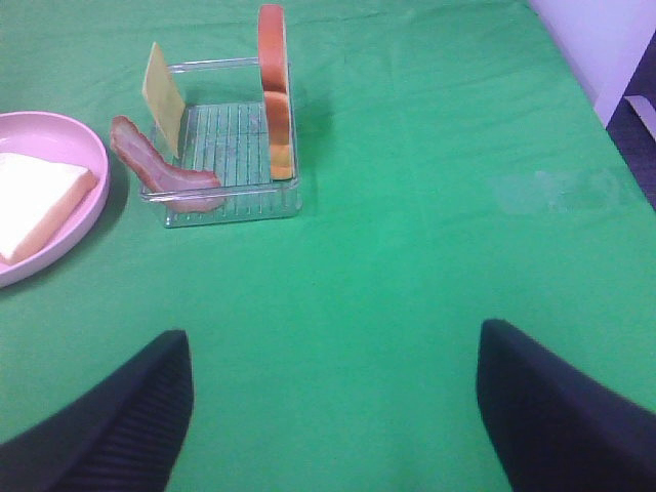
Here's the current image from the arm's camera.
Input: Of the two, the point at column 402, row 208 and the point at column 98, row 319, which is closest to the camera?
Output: The point at column 98, row 319
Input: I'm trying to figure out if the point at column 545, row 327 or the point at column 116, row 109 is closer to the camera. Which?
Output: The point at column 545, row 327
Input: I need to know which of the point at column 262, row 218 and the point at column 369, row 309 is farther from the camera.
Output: The point at column 262, row 218
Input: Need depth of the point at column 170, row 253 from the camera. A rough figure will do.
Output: 0.44 m
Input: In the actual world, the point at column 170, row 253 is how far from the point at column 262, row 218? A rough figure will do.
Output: 0.08 m
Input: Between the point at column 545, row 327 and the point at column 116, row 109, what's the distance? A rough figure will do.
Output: 0.48 m
